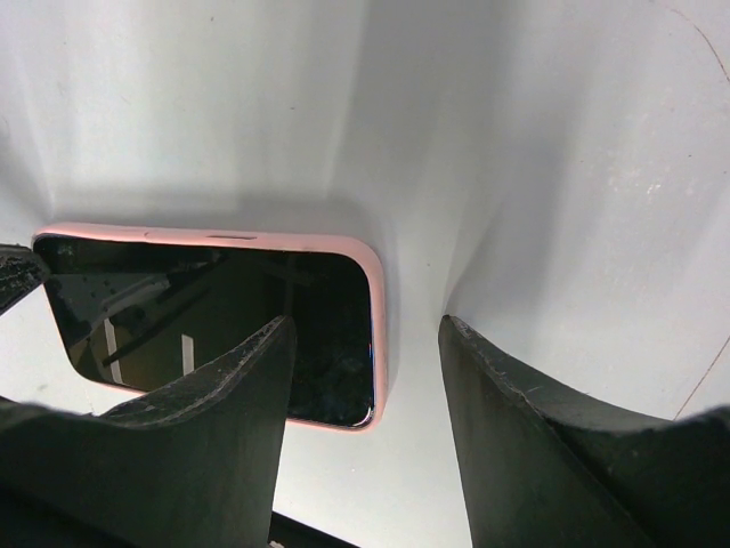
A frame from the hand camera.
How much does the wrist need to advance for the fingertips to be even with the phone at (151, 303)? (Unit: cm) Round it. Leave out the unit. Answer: 2
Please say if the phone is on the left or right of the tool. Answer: left
